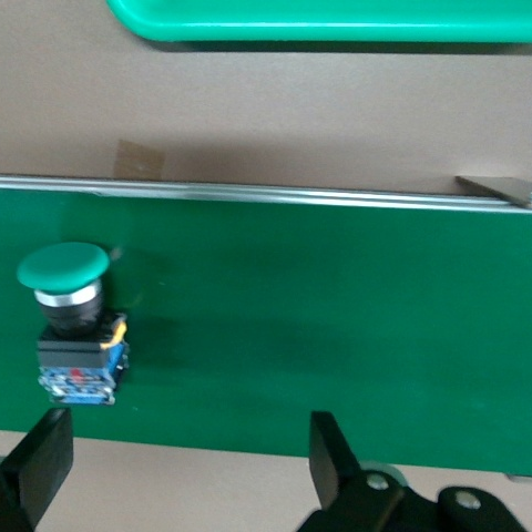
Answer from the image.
On screen, is the green tray at x=418, y=21 positioned down or up compared with the green button?
up
Do you think the green button is too wide for the gripper fingers if they open to 7.5 cm?
No.
The green tray at x=418, y=21 stays put; if you carried the green button there, would you move it right or left across the image?
right
